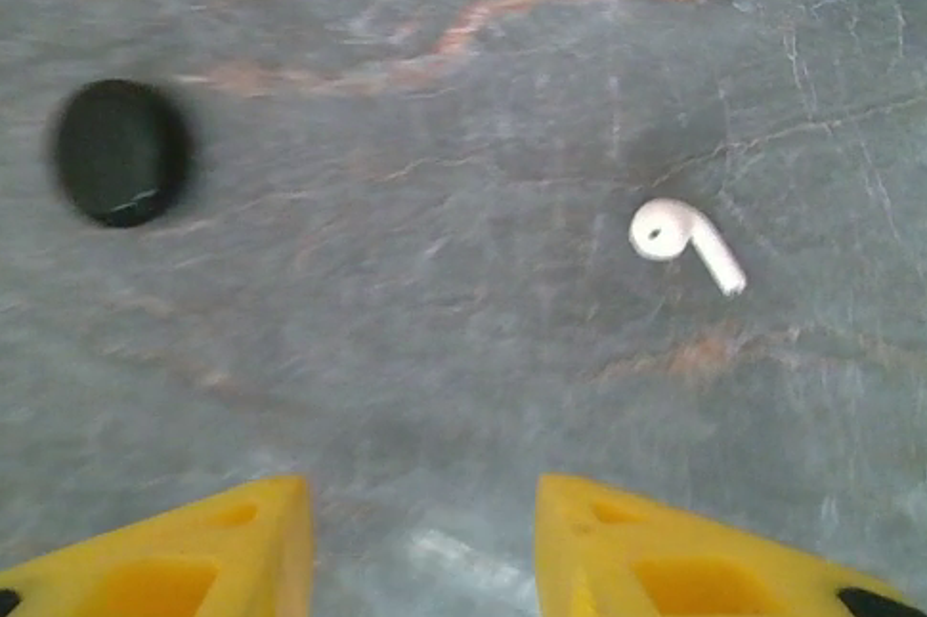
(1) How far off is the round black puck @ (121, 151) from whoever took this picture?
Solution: 238 mm
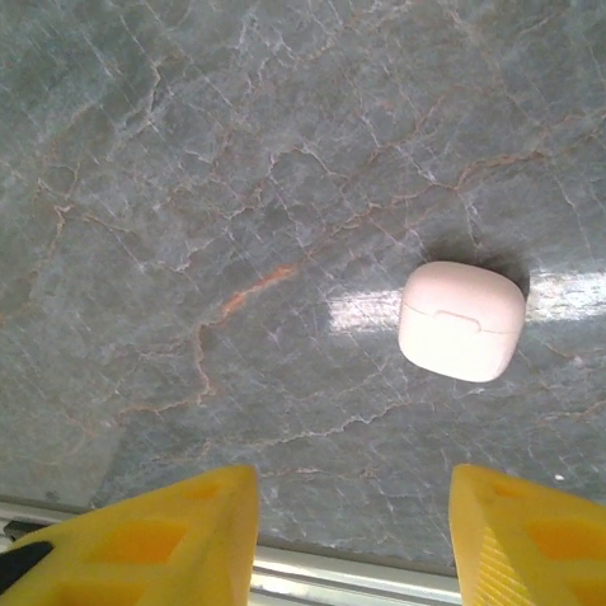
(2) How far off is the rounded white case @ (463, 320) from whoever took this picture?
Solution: 180 mm
